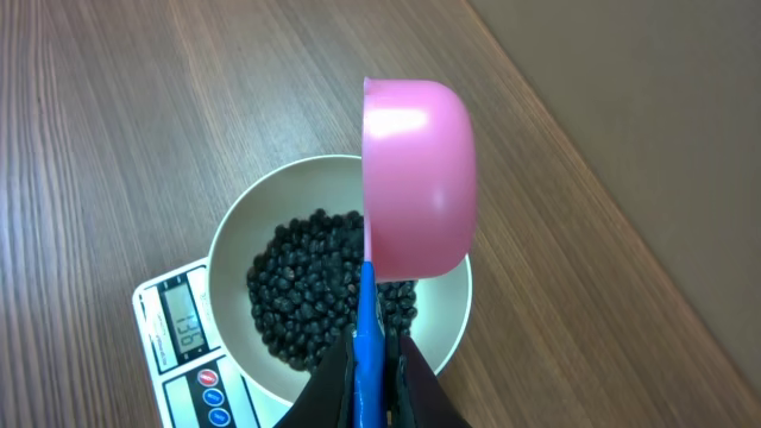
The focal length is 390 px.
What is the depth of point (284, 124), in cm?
40.5
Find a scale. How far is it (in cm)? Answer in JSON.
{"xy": [207, 396], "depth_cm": 27.7}
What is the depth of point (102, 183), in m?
0.350
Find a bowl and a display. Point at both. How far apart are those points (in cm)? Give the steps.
Bowl: pixel (315, 183), depth ≈ 29.1 cm
Display: pixel (178, 296), depth ≈ 30.2 cm
Offset in the image plane ≈ 14.1 cm
Depth offset = 30.2 − 29.1 = 1.1 cm
Total distance = √(offset in the image plane² + depth offset²) = √(14.1² + 1.1²) = 14.1 cm
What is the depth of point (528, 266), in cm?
37.8
